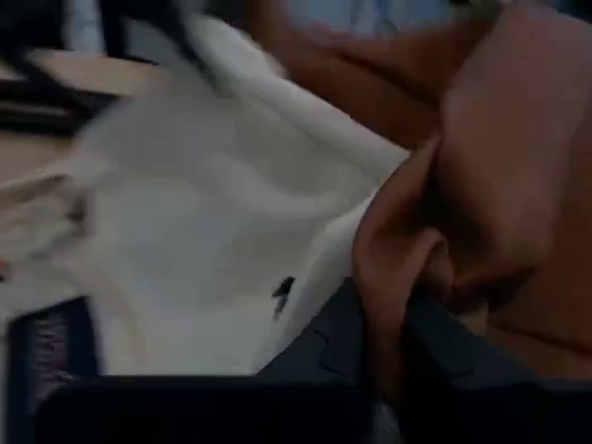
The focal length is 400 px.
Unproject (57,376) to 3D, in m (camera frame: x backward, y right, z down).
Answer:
(-0.307, -0.174, 0.114)

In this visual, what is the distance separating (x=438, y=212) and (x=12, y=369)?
341 millimetres

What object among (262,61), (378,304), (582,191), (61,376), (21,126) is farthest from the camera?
(21,126)

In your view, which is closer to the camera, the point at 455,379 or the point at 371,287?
the point at 455,379

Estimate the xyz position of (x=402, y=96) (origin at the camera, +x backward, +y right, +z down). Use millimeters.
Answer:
(-179, 49, -57)

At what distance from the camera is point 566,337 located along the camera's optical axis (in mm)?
113

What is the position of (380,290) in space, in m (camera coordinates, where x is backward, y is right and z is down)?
(-0.084, 0.018, 0.015)

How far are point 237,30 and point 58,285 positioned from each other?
0.268 meters

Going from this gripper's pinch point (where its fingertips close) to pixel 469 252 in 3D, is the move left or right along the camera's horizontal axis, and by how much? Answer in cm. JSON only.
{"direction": "right", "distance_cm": 2.7}

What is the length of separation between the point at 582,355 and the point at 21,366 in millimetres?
360

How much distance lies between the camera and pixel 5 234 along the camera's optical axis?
362mm

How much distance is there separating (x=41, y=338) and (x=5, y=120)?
325 mm

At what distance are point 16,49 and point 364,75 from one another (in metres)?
0.165

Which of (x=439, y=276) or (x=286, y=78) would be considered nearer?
(x=439, y=276)

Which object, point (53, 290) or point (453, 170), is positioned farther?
point (53, 290)

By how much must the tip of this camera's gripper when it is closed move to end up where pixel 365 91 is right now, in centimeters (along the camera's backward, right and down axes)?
(-7.5, 1.2, -7.9)

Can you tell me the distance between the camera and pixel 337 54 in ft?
0.597

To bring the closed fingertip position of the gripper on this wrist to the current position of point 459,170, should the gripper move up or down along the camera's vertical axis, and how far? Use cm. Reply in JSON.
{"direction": "up", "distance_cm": 3.3}

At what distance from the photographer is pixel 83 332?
32.0cm

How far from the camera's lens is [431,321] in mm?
74

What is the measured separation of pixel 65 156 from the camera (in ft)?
1.680

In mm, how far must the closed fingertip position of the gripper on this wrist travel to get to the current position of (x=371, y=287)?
24

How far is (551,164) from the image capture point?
0.377 ft

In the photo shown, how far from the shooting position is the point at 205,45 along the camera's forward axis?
18.0 cm

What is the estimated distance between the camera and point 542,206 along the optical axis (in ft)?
0.361

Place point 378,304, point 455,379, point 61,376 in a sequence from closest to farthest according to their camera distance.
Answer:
point 455,379 → point 378,304 → point 61,376

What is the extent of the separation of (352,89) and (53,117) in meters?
0.481
